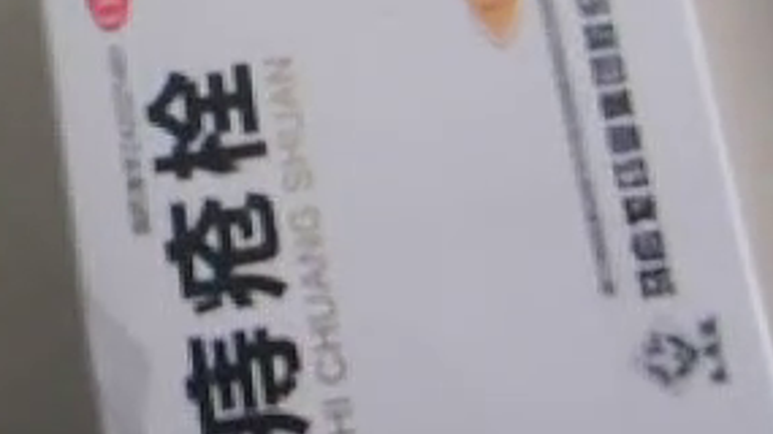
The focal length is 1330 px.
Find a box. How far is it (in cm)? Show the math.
Pixel: (367, 180)
Opposite edges: (98, 409), (760, 311)
Apparent size = √((760 - 98)² + (409 - 311)²) = 669 px
True size ≈ 5.5 cm
Depth = focal length × true size / apparent size = 1330 × 5.5 / 669 = 10.9 cm
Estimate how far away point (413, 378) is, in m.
0.109
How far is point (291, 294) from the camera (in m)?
0.110
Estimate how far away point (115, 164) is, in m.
0.112
